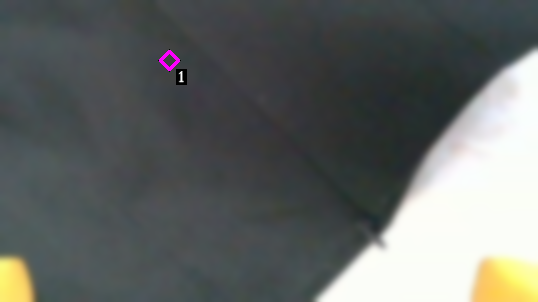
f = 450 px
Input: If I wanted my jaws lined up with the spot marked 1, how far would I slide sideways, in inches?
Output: Left 1.6 in
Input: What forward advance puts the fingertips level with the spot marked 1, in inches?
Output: Roughly 5.9 in
